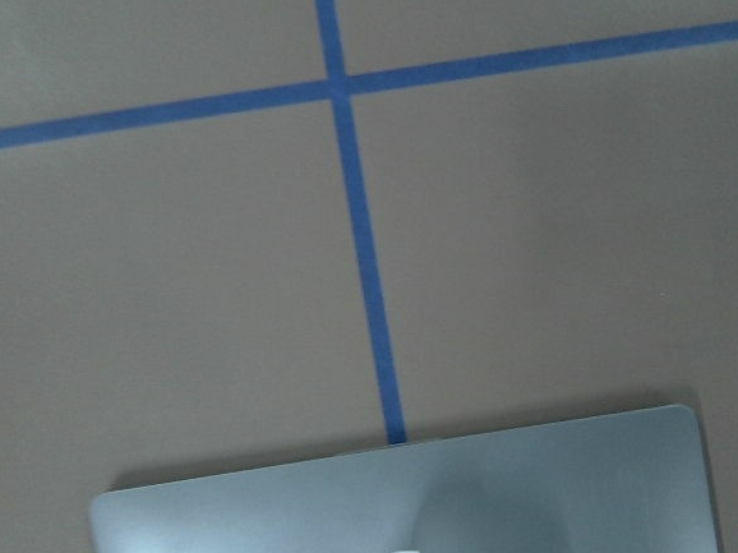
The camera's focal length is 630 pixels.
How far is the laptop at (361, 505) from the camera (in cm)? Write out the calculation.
Physical size ≈ 33.5 cm
Endpoints: (93, 505), (711, 505)
Size in the image = 711 − 93 = 618 px
Distance from the camera = focal length × physical size ÷ size in the image = 630 × 33.5 ÷ 618 = 34.2 cm
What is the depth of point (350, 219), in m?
0.340
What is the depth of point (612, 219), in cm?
33.4
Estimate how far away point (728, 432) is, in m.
0.332
